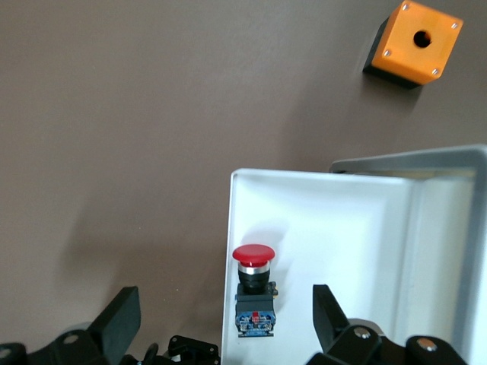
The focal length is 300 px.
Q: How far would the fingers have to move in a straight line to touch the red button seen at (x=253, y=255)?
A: Looks like 82mm.
